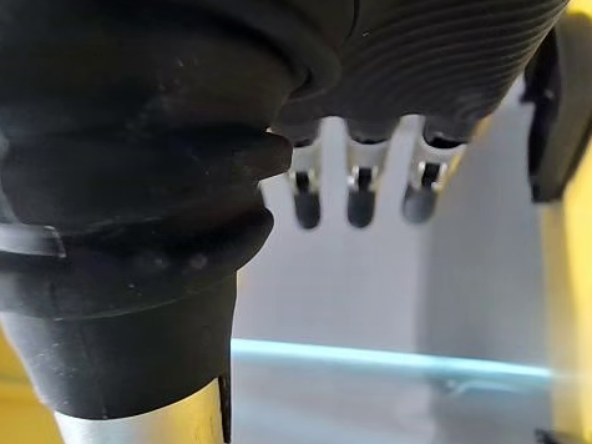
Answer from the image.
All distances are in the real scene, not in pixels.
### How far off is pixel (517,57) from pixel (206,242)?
around 0.078 meters

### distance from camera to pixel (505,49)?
around 0.081 meters

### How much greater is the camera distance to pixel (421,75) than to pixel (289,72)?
around 0.020 meters

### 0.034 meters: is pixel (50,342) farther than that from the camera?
yes

